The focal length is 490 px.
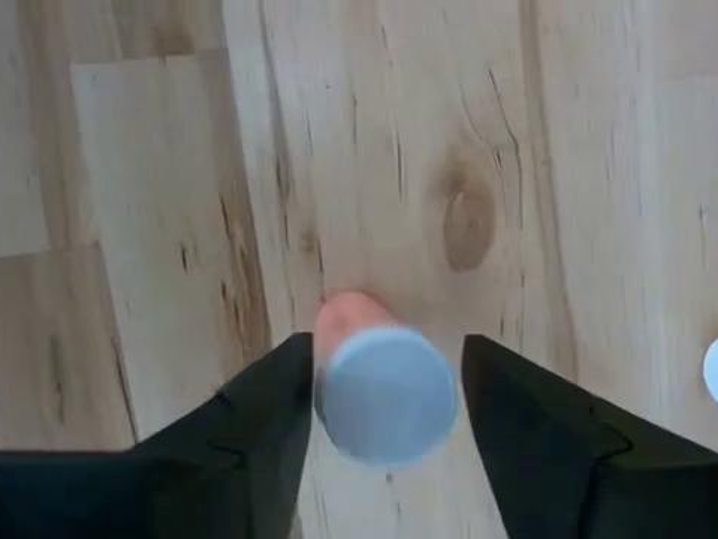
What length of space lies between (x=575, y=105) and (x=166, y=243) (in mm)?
132

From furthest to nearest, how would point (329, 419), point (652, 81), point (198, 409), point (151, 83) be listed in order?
point (652, 81), point (151, 83), point (329, 419), point (198, 409)

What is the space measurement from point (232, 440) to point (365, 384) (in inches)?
1.38

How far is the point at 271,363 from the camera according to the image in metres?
0.086

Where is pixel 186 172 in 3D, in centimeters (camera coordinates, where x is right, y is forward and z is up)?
(-5.0, 13.9, 2.8)

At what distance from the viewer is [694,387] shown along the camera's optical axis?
171 millimetres

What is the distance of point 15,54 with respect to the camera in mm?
130

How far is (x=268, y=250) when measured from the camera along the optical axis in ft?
0.476

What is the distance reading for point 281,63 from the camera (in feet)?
0.458

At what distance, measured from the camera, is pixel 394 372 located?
0.091 metres

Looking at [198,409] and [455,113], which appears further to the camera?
[455,113]

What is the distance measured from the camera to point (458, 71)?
0.147m

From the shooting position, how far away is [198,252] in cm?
14.2

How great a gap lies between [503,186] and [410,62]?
47 millimetres

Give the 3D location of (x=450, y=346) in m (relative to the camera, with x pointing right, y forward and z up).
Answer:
(0.030, 0.157, -0.025)

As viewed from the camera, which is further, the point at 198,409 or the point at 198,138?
the point at 198,138

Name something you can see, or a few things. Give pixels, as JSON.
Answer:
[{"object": "pink medicine bottle", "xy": [353, 318]}]

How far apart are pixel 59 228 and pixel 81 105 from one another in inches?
1.38
